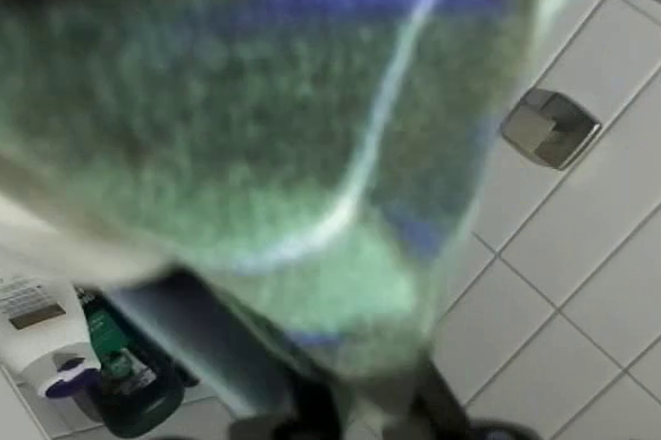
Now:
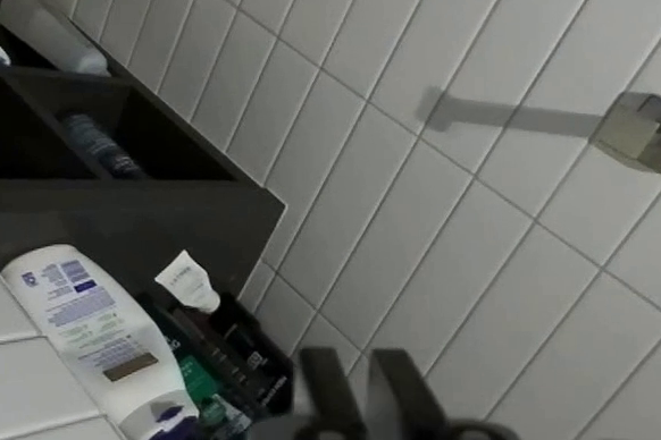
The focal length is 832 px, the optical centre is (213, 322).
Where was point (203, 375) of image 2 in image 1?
[113, 330]
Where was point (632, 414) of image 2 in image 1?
[512, 394]
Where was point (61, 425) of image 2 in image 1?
out of view
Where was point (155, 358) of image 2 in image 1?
[62, 310]
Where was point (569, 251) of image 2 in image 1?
[470, 235]
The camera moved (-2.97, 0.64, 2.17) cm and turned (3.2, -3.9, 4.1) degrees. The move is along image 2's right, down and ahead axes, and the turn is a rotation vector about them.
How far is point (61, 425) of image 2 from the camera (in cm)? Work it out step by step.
Match in image 1: out of view, so can't triangulate
Depth by eye ≈ 49.8 cm
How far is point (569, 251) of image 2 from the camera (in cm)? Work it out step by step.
Match in image 1: (470, 235)
Lens distortion: small
With the camera's turn undone = (470, 235) rotated by (-3.2, 3.9, -4.1) degrees = (527, 260)
Parallax in x = 527 − 569 = -42 px
Pixels from centre = 527 − 213 = 314 px
Depth = (focal length × move right − pixels from centre × move ahead) ÷ parallax = (832 × (-2.97) − 314 × 2.17) ÷ (-42) = (-2471.04 − 681.38) ÷ (-42) = -3152.42 ÷ (-42) = 75.1 cm
